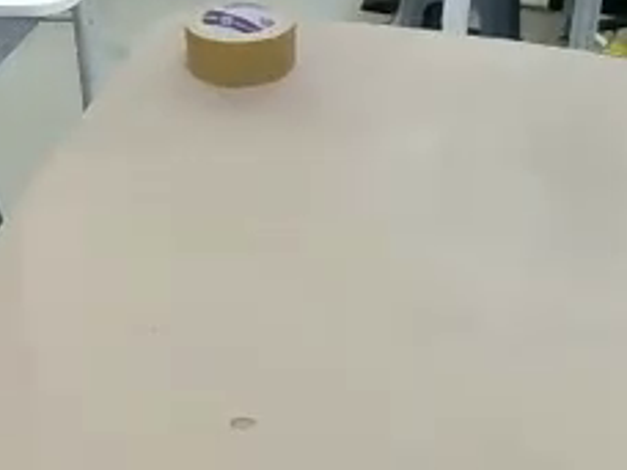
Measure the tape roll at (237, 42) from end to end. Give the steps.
Physical size ≈ 10.3 cm
Edge pixels: (188, 45), (295, 45)
Apparent size = 295 - 188 = 107 px
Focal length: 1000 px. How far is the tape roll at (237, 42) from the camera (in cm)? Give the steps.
Depth = focal length · physical size / apparent size = 1000 · 10.3 / 107 = 96.3 cm
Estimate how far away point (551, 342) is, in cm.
66.9
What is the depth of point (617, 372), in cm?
64.4
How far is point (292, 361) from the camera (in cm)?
66.0
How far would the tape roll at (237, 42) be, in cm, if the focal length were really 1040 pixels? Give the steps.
Depth = focal length · physical size / apparent size = 1040 · 10.3 / 107 = 100.1 cm
